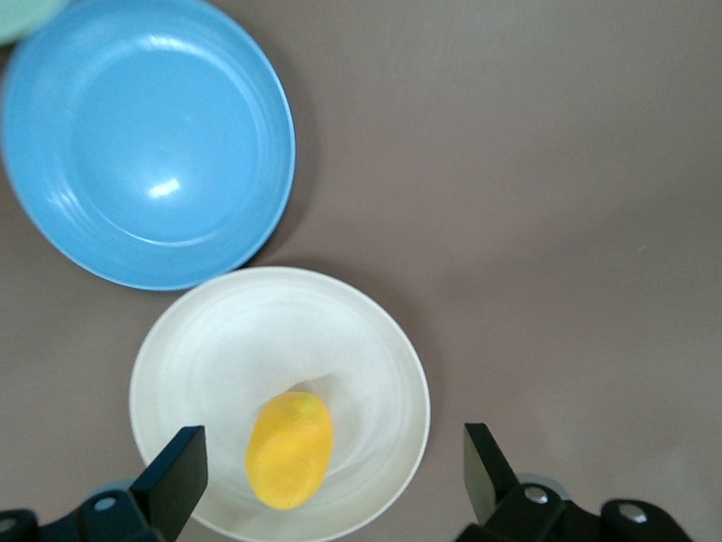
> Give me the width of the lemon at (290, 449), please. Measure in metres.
0.058m or so.
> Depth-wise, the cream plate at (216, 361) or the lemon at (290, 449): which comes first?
The lemon, it seems.
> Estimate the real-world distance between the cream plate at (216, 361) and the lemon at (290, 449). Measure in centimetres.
Roughly 9.4cm in a straight line.
